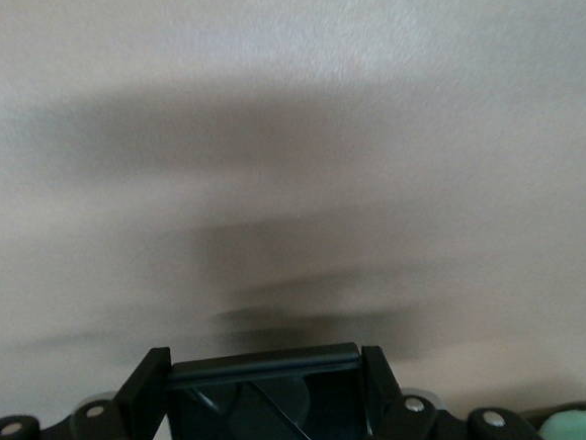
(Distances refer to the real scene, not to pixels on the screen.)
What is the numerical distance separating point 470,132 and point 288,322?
0.342 ft

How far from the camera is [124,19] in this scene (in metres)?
0.131

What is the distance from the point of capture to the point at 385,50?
0.135 metres

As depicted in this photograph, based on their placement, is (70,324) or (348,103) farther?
(70,324)

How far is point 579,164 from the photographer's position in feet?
0.487

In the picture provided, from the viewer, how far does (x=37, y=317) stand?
0.165 metres

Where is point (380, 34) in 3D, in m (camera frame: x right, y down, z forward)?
(0.030, -0.064, 0.133)

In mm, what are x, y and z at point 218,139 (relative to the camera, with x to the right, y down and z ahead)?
(-27, -30, 143)

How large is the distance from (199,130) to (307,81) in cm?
4.3

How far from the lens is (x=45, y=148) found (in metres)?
0.143

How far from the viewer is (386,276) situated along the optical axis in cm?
16.2

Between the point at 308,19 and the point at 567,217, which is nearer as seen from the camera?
the point at 308,19

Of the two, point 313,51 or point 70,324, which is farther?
point 70,324

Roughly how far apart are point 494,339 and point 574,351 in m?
0.038

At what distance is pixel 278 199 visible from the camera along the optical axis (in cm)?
15.1

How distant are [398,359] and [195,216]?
0.355 feet

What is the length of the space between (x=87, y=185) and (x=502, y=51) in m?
0.159

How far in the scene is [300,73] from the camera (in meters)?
0.137

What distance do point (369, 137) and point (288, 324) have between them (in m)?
0.084

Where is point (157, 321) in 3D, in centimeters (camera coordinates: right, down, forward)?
(-5.8, 4.3, 16.6)

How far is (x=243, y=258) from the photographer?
0.520 ft
